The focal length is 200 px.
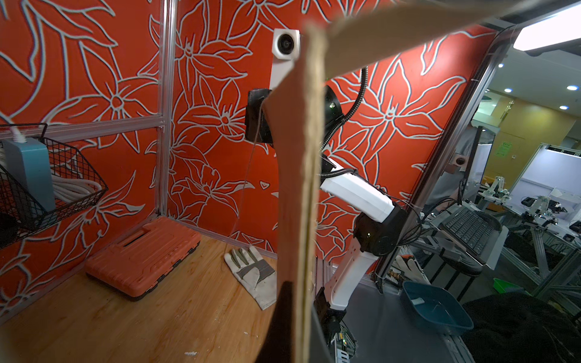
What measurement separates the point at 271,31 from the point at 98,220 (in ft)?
2.656

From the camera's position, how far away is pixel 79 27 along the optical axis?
0.470m

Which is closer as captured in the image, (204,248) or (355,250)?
(355,250)

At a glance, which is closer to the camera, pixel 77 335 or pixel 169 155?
pixel 77 335

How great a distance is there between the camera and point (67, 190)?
0.419m

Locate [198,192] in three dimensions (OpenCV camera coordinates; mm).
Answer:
(-424, 70, 908)

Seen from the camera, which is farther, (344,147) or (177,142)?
(177,142)

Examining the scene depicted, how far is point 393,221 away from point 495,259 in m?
0.469

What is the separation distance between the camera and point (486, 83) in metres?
0.612

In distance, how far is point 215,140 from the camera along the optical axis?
818 millimetres

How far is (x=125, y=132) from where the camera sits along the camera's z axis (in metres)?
0.665

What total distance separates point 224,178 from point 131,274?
1.372 feet

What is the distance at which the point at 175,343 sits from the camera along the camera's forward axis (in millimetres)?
513

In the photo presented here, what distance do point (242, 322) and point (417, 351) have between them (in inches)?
22.70

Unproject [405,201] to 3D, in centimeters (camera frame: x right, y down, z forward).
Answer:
(43.2, 9.4, 79.0)

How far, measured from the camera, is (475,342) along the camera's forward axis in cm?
93.9

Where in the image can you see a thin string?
[244, 189]

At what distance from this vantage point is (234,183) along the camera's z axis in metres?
0.869
